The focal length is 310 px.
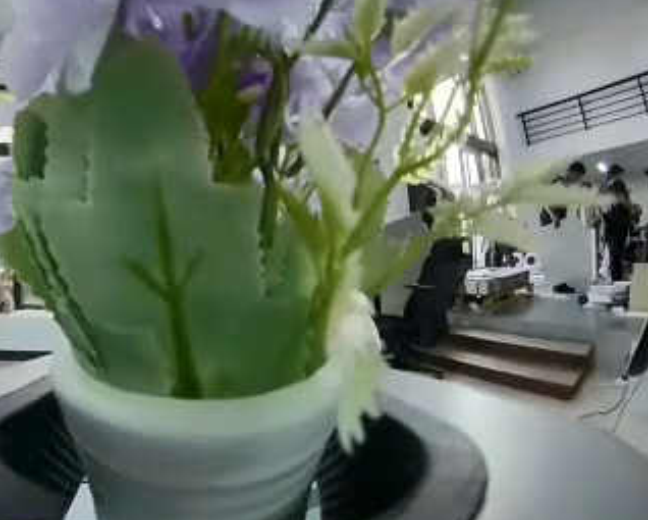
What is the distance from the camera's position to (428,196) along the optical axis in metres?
3.944

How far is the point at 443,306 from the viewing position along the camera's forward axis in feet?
7.495

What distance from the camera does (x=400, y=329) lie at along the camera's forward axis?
7.243ft

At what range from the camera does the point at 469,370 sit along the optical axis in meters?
2.355
